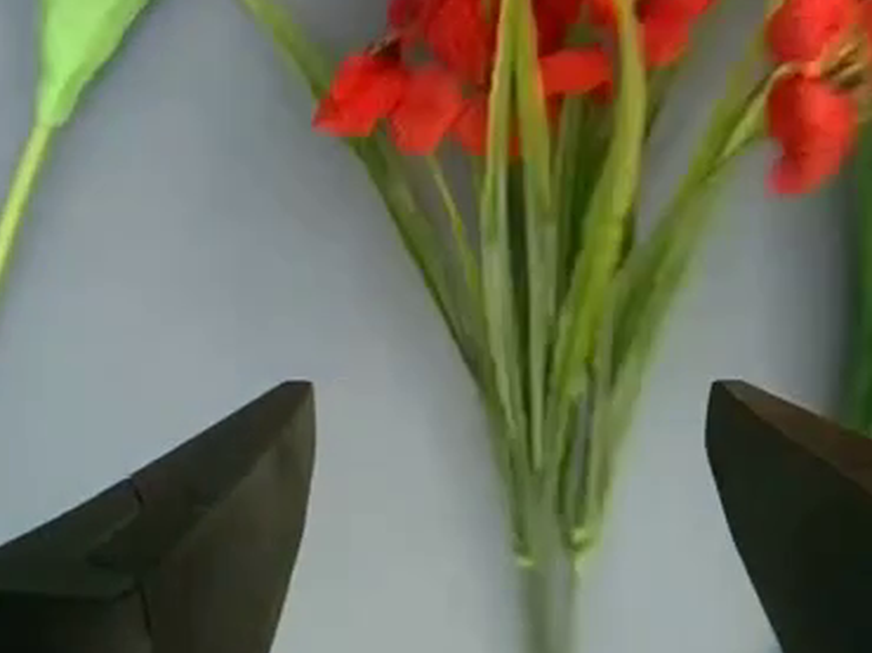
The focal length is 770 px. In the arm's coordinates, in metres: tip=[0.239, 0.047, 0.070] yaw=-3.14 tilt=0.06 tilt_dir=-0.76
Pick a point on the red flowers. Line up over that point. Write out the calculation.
Red flowers: at (522, 36)
Going straight down, the gripper lands at: (520, 291)
Gap right in the picture ≈ -0.002 m
Gap up in the picture ≈ 0.052 m
Picture right, in the arm's axes = (cos(yaw), sin(yaw)) = (cos(-3.14), sin(-3.14)) = (-1.000, -0.002)
Picture up, in the arm's axes = (-sin(yaw), cos(yaw)) = (0.002, -1.000)
Move = gap right · picture right + gap up · picture up = -0.002 · (-1.000, -0.002) + 0.052 · (0.002, -1.000) = (0.002, -0.052) m
Target = tip + move = (0.239, 0.047) + (0.002, -0.052) = (0.241, -0.005) m
Distance to move = √(0.002² + (-0.052)²) = 0.052 m
Lined up before moving (within 0.02 m)? 0.052 ≥ 0.02, so no
